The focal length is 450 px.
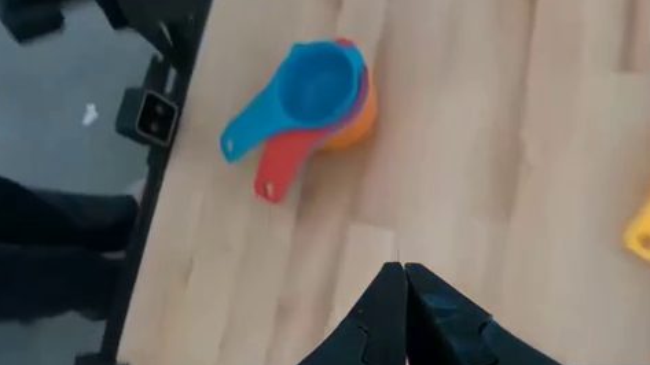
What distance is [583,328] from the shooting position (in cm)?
31.4

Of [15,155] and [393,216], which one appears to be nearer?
[393,216]

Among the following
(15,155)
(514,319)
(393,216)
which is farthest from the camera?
(15,155)

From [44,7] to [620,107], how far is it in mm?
421

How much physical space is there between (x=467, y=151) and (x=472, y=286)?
114 mm

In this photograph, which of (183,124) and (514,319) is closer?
(514,319)

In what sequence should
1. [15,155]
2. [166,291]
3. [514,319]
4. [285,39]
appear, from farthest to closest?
[15,155]
[285,39]
[166,291]
[514,319]

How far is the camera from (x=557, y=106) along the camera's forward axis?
0.361 metres

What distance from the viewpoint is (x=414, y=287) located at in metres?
0.087

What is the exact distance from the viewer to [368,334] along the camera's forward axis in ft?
0.220

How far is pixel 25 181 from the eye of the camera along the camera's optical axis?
166.1 centimetres

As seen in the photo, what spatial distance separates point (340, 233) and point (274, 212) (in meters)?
0.068

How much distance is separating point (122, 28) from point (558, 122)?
1.114ft

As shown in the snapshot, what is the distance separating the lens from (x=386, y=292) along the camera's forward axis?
84 mm

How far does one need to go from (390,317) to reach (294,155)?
0.296m

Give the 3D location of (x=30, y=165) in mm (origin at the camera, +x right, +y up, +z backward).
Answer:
(-1038, 58, -1675)

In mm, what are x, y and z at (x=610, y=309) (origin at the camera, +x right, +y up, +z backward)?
(215, -95, -311)

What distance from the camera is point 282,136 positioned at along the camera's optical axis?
1.196ft

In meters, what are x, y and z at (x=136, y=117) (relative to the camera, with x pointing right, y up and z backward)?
(-0.171, 0.059, -0.428)

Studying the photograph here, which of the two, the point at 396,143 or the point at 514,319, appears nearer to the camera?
the point at 514,319

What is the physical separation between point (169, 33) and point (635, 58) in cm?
37.9

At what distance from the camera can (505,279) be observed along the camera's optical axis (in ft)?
1.116

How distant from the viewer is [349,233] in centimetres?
39.0
